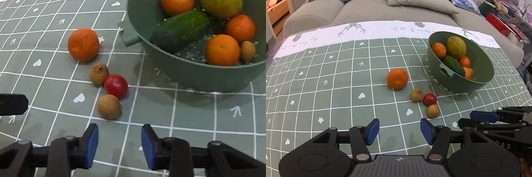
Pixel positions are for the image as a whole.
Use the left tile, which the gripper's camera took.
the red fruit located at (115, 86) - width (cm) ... 2.9
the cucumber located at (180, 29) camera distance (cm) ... 19.9
